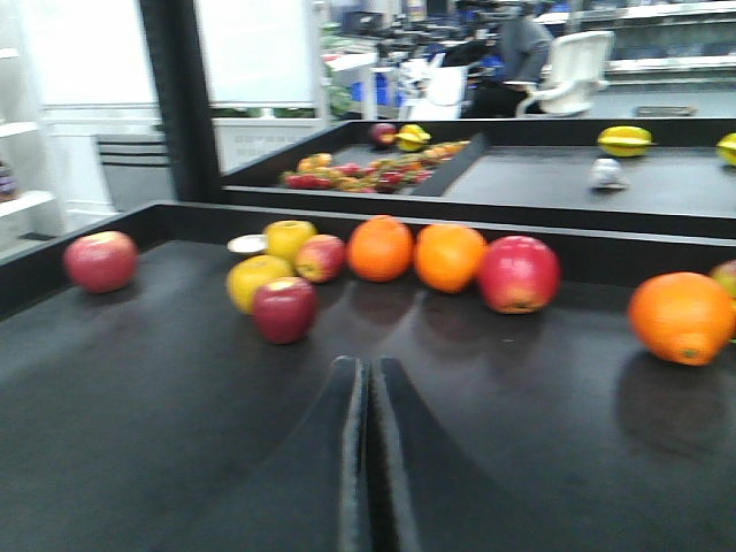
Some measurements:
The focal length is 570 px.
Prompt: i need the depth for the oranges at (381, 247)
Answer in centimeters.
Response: Roughly 79.6 centimetres from the viewpoint.

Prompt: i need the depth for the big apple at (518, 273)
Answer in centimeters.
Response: Roughly 67.5 centimetres from the viewpoint.

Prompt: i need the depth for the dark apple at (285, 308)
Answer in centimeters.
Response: Roughly 65.8 centimetres from the viewpoint.

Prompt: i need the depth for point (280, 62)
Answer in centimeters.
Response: Roughly 164.8 centimetres from the viewpoint.

